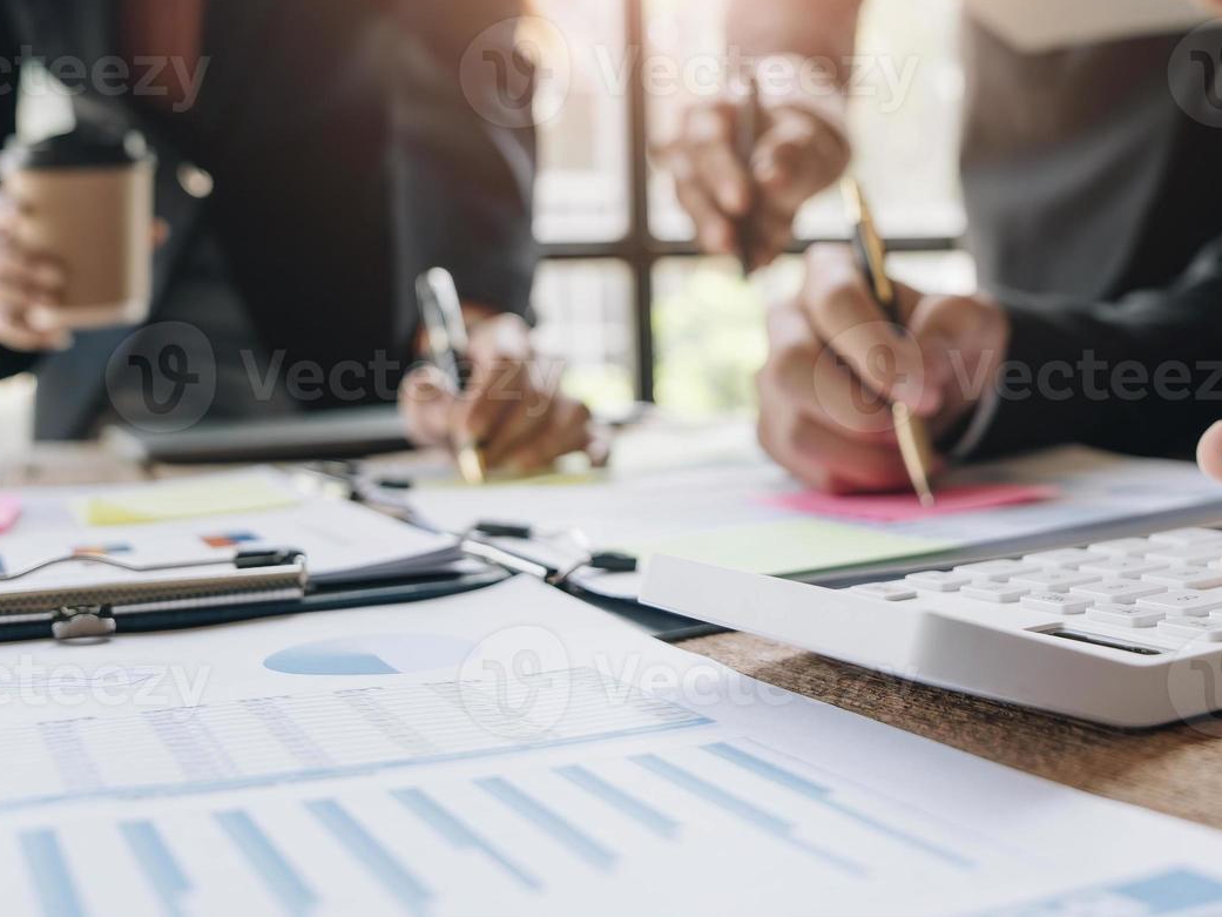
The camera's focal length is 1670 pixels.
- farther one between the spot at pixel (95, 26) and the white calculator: The spot at pixel (95, 26)
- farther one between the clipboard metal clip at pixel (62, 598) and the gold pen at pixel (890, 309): The gold pen
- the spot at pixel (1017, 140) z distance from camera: 109.6 cm
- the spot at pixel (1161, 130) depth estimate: 103.2 cm
